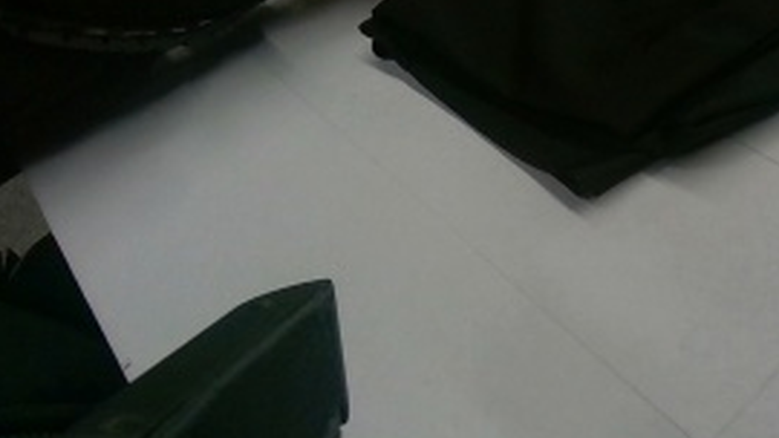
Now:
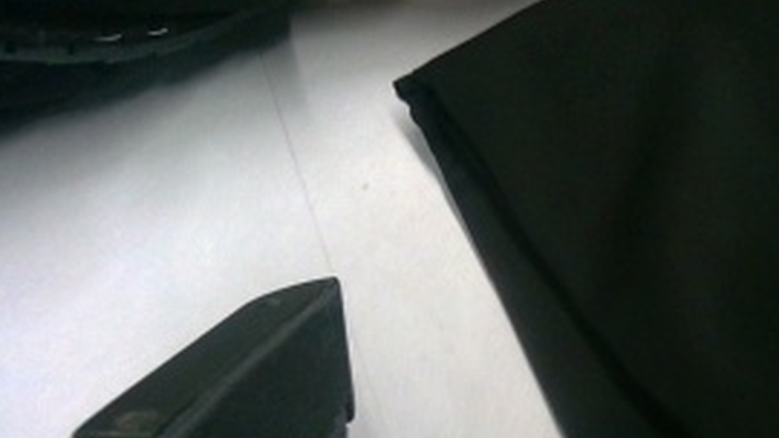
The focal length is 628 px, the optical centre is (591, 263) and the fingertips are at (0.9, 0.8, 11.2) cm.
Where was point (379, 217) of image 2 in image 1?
[371, 106]
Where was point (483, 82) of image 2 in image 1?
[416, 4]
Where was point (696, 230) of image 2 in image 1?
[561, 43]
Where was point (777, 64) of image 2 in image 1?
out of view
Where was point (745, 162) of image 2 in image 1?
[579, 9]
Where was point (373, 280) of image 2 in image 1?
[379, 135]
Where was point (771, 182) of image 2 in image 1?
[596, 14]
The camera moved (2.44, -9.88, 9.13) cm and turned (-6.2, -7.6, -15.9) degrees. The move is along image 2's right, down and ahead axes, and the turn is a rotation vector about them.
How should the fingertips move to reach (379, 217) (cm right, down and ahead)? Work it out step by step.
In image 1: (371, 106)
Lens distortion: small
Without the rotation = (371, 106) rotated by (6.2, 7.6, 15.9) degrees = (514, -5)
Disparity in y = -5 − 217 = -222 px
Pixels from centre = -5 − 263 = -268 px
Depth = (focal length × move down − pixels from centre × move ahead) / disparity = (628 × (-9.88) − (-268) × 9.13) / (-222) = (-6204.64 − (-2446.84)) / (-222) = -3757.8 / (-222) = 16.9 cm
Right of the camera = (x − centre x) × depth / focal length = (379 − 591) × 16.9 / 628 = -5.7 cm
Down from the camera = (y − centre y) × depth / focal length = (217 − 263) × 16.9 / 628 = -1.2 cm
From the fingertips = (right, down, depth) − fingertips = (-5.7, -1.2, 16.9) − (0.9, 0.8, 11.2) = (-6.6, -2.0, 5.7) cm
If I closed now, would that point be between the fingertips? no
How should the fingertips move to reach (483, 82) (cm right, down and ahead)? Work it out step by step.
In image 1: (416, 4)
Lens distortion: small
Without the rotation = (416, 4) rotated by (6.2, 7.6, 15.9) degrees = (584, -101)
Disparity in y = -101 − 82 = -183 px
Pixels from centre = -101 − 263 = -364 px
Depth = (focal length × move down − pixels from centre × move ahead) / disparity = (628 × (-9.88) − (-364) × 9.13) / (-183) = (-6204.64 − (-3323.32)) / (-183) = -2881.32 / (-183) = 15.7 cm
Right of the camera = (x − centre x) × depth / focal length = (483 − 591) × 15.7 / 628 = -2.7 cm
Down from the camera = (y − centre y) × depth / focal length = (82 − 263) × 15.7 / 628 = -4.5 cm
From the fingertips = (right, down, depth) − fingertips = (-2.7, -4.5, 15.7) − (0.9, 0.8, 11.2) = (-3.6, -5.3, 4.5) cm
If I closed now, would that point be between the fingertips? no
